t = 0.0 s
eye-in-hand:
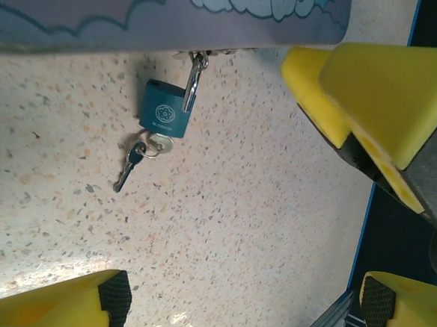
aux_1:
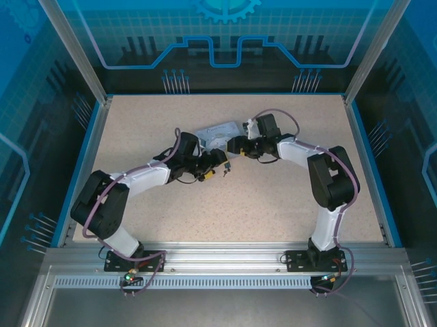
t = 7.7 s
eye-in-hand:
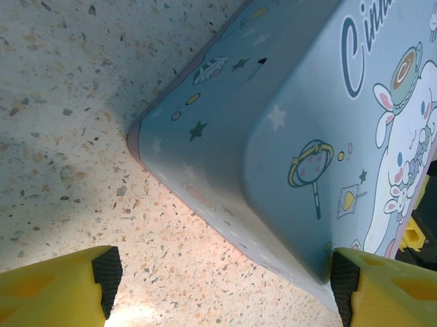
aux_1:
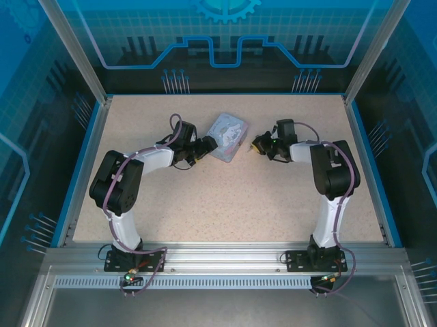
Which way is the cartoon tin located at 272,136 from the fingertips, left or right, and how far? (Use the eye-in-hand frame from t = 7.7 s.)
Right 12mm.
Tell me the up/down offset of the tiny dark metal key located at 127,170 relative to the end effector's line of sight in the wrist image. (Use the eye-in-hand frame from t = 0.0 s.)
Up 6mm.
